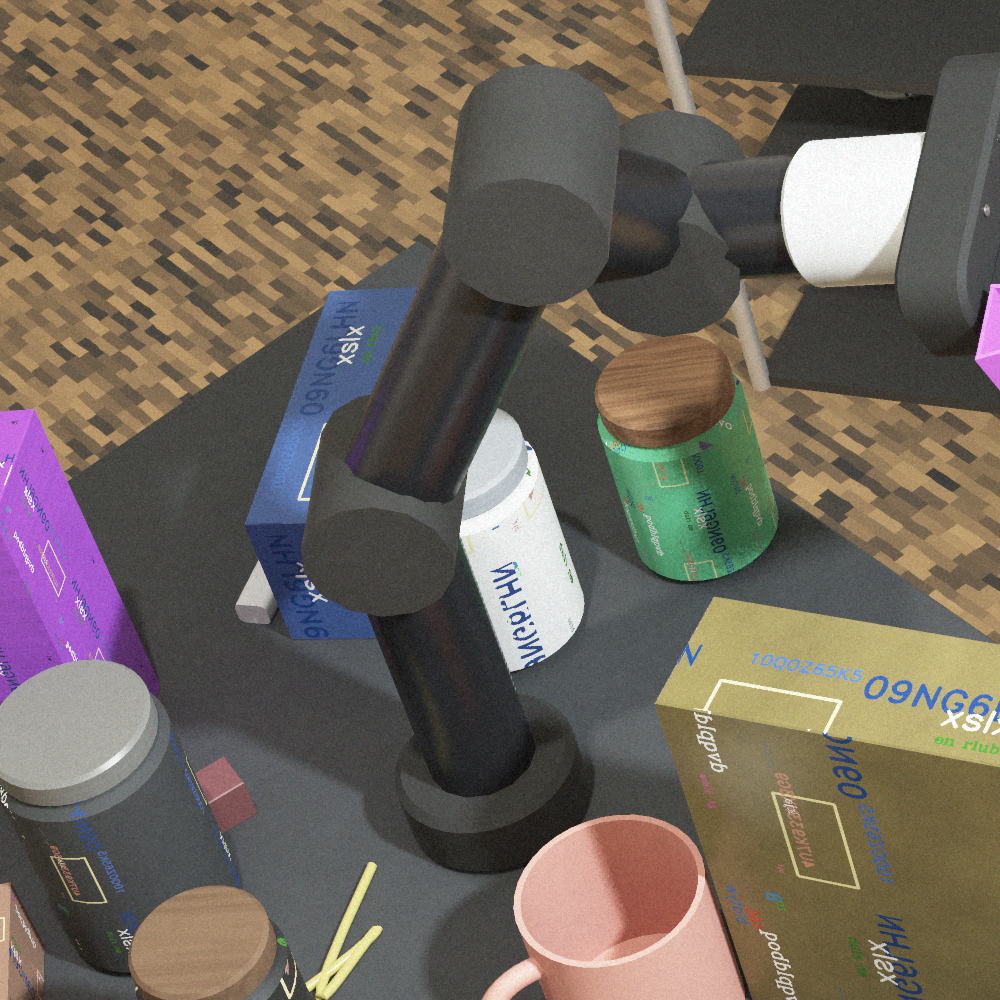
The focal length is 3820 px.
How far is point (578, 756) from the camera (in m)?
1.761
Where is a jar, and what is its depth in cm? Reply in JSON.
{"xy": [685, 458], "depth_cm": 179.5}
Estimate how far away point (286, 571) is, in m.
1.865
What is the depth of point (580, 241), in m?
1.491
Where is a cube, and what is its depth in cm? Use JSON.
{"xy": [225, 794], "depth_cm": 180.5}
